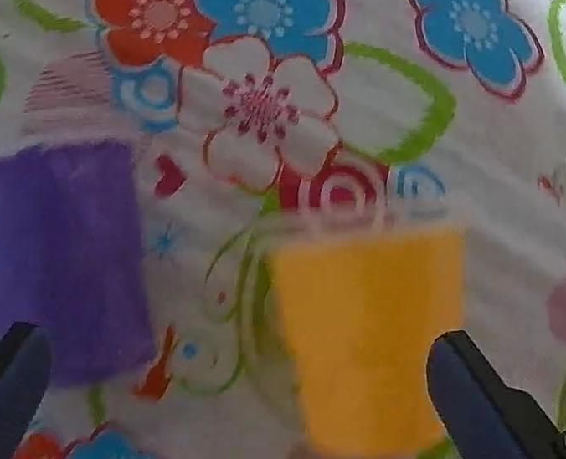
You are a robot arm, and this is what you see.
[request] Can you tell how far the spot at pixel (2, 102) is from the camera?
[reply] 19.9 centimeters
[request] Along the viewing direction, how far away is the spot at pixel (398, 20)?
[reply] 23.7 centimeters
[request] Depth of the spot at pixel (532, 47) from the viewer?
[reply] 25.0 centimeters
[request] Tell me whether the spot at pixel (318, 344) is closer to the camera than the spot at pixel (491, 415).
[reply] no
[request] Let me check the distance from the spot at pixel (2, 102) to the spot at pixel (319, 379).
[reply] 17.5 centimeters
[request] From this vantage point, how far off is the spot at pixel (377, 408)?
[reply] 15.4 centimeters
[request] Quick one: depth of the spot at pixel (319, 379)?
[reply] 16.0 centimeters
